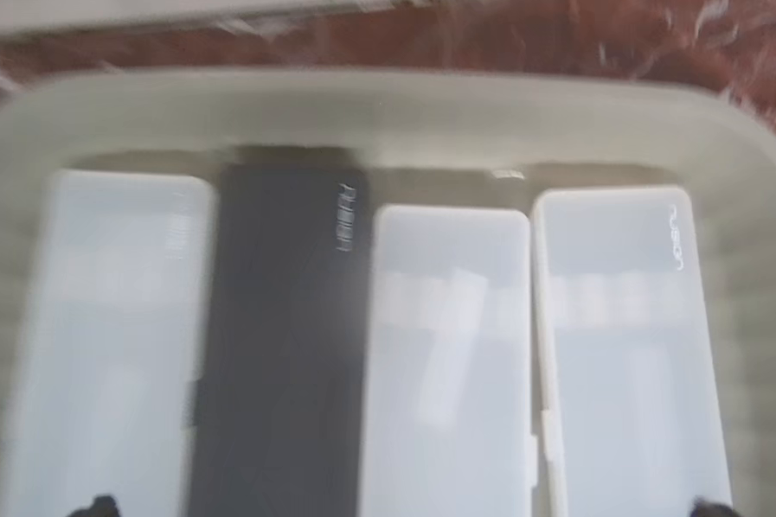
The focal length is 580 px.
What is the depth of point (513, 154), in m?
0.278
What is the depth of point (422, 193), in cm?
28.3
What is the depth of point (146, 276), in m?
0.249
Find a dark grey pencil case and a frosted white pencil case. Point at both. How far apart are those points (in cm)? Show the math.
Dark grey pencil case: pixel (280, 365), depth ≈ 24.3 cm
Frosted white pencil case: pixel (109, 365), depth ≈ 24.1 cm
Difference across the image ≈ 7.1 cm
Depth difference = 24.3 - 24.1 = 0.2 cm
Total distance = √(difference across the image² + depth difference²) = √(7.1² + 0.2²) = 7.1 cm
